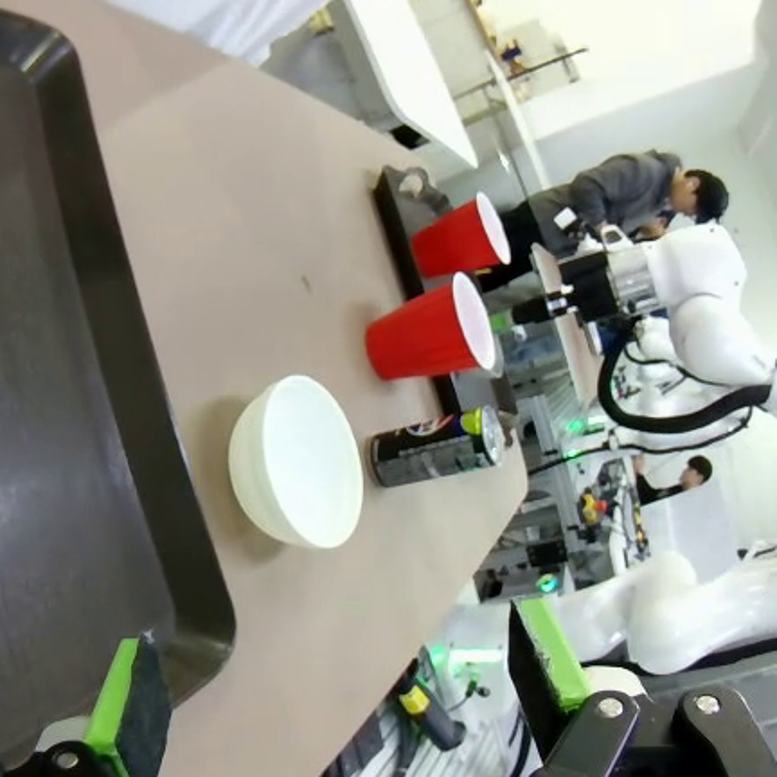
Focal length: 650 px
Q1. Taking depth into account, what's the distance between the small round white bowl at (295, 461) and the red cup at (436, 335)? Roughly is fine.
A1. 206 mm

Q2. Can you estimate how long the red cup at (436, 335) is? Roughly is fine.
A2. 120 mm

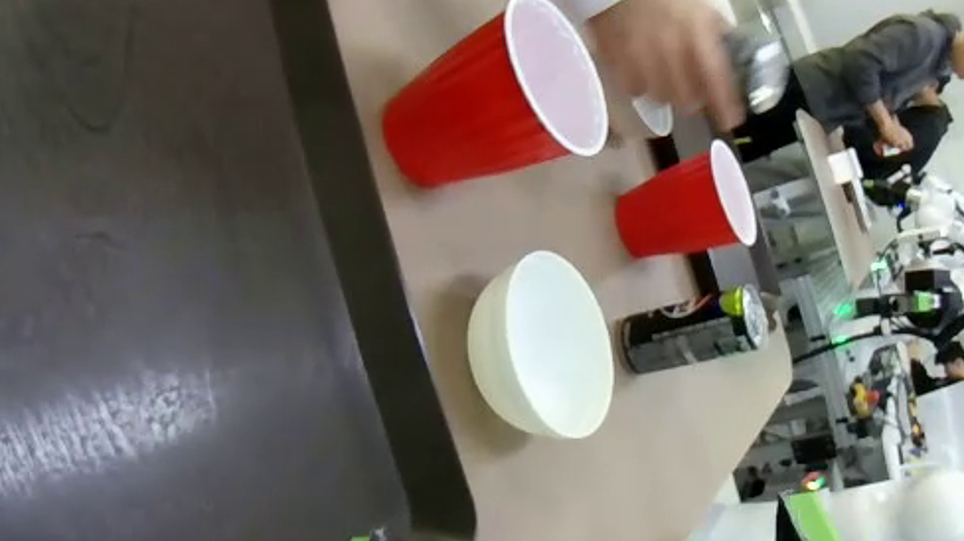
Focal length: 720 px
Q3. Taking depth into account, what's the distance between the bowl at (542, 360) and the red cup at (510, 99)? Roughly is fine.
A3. 159 mm

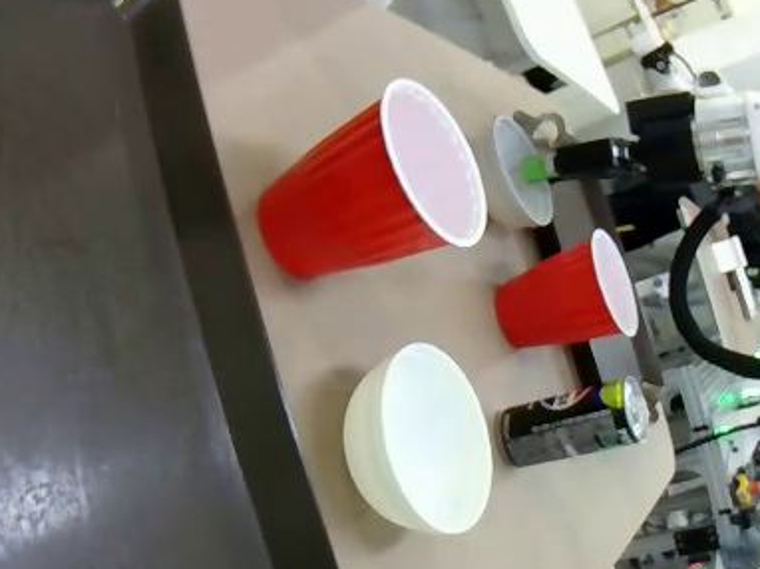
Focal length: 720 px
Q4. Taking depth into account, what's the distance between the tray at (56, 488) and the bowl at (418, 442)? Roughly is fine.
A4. 220 mm

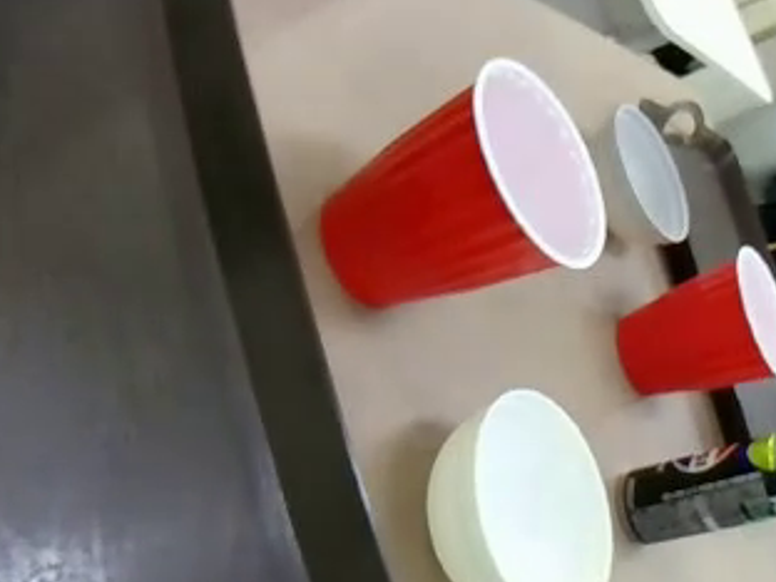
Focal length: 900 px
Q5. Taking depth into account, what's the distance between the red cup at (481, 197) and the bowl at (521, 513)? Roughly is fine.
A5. 153 mm

